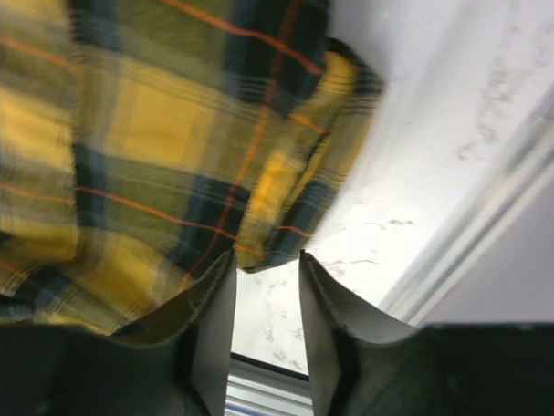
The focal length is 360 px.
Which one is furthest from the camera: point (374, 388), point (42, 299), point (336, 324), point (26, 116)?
point (42, 299)

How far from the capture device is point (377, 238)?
0.245m

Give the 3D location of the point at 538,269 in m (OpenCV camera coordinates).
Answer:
(0.178, 0.042, 0.242)

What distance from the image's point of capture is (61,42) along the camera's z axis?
0.176 meters

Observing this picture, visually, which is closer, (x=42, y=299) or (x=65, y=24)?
(x=65, y=24)

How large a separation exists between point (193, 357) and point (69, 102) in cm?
18.3

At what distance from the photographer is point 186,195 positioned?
22.3cm

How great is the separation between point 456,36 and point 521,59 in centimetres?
3.4

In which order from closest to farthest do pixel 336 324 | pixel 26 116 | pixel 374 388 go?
pixel 374 388 < pixel 336 324 < pixel 26 116

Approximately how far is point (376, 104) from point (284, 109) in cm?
5.0

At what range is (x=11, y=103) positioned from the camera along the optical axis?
0.201 metres

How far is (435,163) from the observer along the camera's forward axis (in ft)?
0.686

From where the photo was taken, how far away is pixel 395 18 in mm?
170

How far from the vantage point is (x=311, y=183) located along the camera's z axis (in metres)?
0.208

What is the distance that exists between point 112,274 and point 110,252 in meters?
0.017

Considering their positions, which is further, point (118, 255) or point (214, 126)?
point (118, 255)

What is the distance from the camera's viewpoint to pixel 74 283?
0.253 m

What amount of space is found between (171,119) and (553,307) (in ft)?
0.959

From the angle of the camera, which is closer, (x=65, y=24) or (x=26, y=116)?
(x=65, y=24)

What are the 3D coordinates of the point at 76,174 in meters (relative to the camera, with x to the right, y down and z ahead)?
(-0.128, -0.021, 0.224)

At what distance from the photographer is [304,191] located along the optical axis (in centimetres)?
21.1

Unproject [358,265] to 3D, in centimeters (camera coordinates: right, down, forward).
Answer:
(5.9, 4.2, 26.1)

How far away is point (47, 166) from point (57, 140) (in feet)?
0.071
